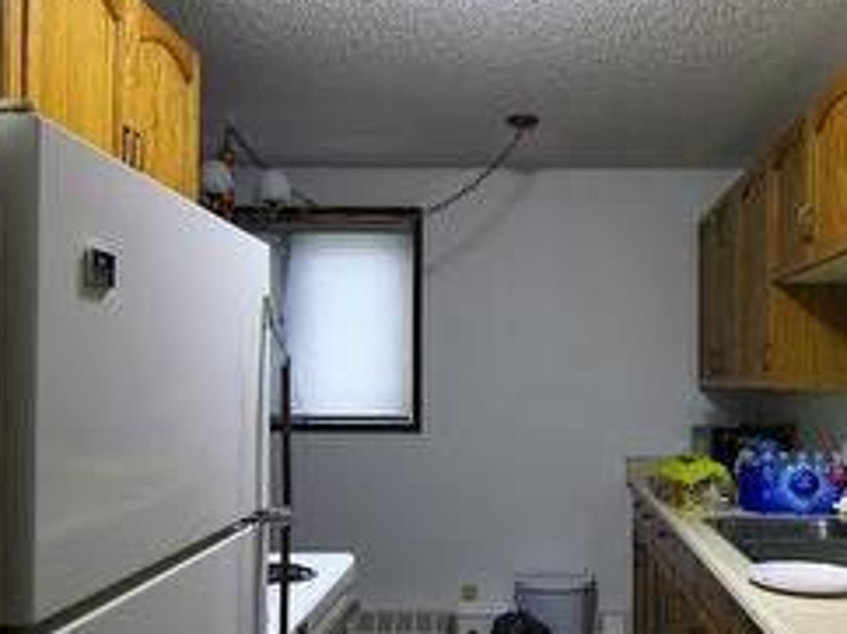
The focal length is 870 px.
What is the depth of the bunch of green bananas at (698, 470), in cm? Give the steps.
Edge pixels: (658, 472), (729, 472)
Real size ≈ 27.6 cm
Size in pixels = 729 - 658 = 71 px
Distance from the camera = focal length · real size / size in pixels = 870 · 27.6 / 71 = 338.2 cm
